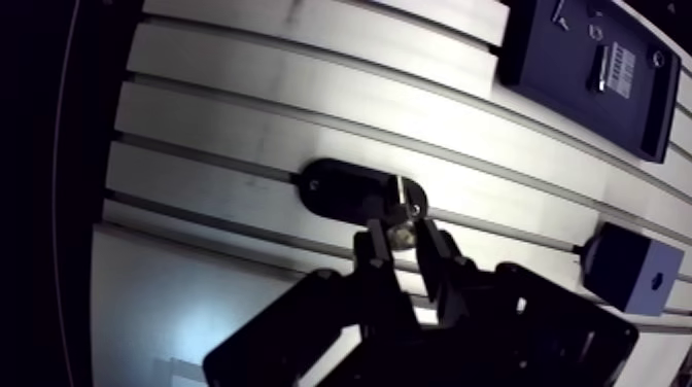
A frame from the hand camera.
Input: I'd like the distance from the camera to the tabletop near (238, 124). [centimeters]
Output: In this image, the depth of the tabletop near (238, 124) is roughly 29.4 centimeters.
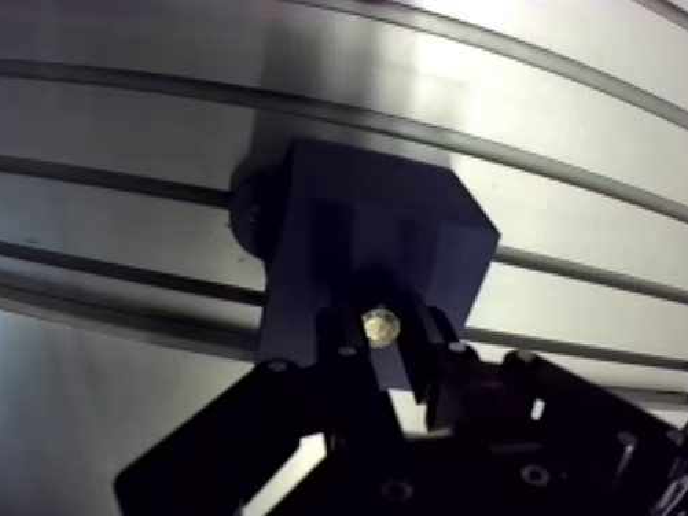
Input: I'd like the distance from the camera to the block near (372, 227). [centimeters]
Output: In this image, the depth of the block near (372, 227) is roughly 17.3 centimeters.
